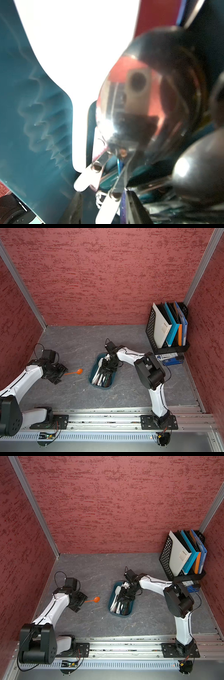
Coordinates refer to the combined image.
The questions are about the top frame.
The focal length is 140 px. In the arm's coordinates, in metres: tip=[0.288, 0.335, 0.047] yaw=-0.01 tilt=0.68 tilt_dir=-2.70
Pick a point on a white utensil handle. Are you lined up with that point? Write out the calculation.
White utensil handle: pixel (105, 215)
Spot straight below the gripper: (109, 192)
Offset right in the picture ≈ 0.001 m
Offset up in the picture ≈ -0.030 m
Picture right, in the arm's axes = (cos(yaw), sin(yaw)) = (cos(-0.01), sin(-0.01)) = (1.000, -0.010)
Picture up, in the arm's axes = (-sin(yaw), cos(yaw)) = (0.010, 1.000)
Move = offset right * picture right + offset up * picture up = 0.001 * (1.000, -0.010) + (-0.030) * (0.010, 1.000) = (0.001, -0.030) m
New position = tip + move = (0.288, 0.335) + (0.001, -0.030) = (0.289, 0.305) m
Length of the move = sqrt(0.001^2 + (-0.030)^2) = 0.030 m
Lined up (within 0.02 m)? 0.030 >= 0.02, so no
